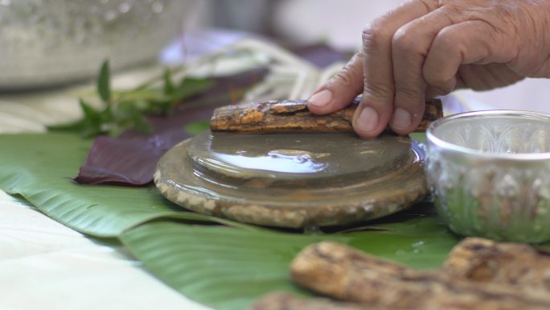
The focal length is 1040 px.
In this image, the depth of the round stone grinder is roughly 0.544 metres.
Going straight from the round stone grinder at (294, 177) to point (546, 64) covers 0.185 metres.
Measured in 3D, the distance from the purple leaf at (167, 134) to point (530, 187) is 0.296 metres.
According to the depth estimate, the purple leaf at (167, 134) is 0.717 metres from the camera.
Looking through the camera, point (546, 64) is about 0.625 metres away.
